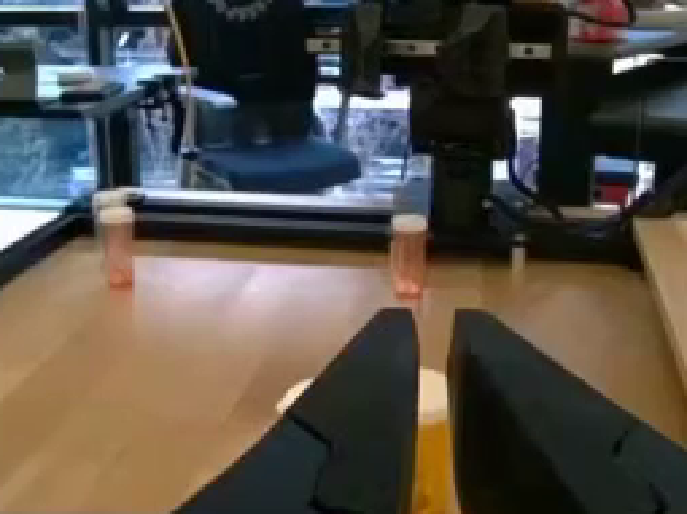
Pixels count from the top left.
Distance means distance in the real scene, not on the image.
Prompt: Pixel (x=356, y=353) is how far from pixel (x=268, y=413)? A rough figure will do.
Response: Around 44cm

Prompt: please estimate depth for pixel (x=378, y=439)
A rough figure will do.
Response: Around 7cm

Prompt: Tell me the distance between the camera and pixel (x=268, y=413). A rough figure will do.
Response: Around 52cm

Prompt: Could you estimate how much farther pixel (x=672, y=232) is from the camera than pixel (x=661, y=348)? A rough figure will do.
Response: Around 10cm

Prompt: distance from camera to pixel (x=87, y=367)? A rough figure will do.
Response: Around 58cm

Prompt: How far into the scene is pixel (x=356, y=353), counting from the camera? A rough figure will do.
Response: Around 9cm

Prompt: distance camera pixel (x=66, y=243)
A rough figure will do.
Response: Around 81cm

